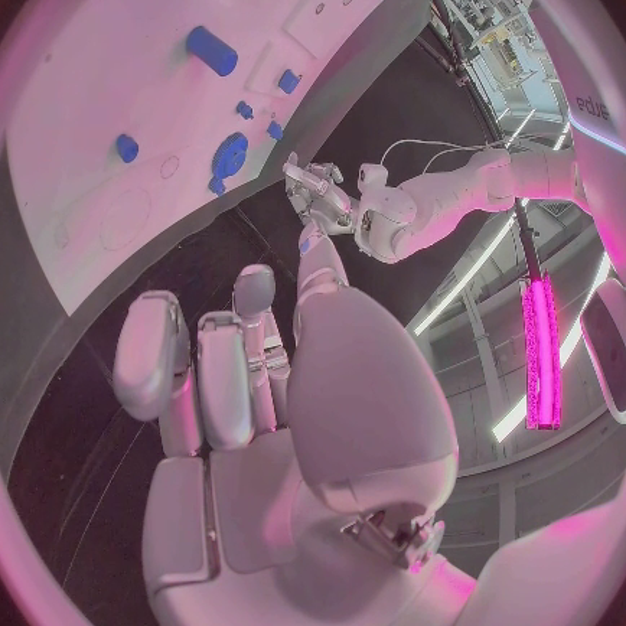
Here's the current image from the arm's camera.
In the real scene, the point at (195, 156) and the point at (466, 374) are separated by 331.5 centimeters, point to point.
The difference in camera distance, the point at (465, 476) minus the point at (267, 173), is 71.7 centimeters.
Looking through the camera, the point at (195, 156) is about 17.0 centimeters away.
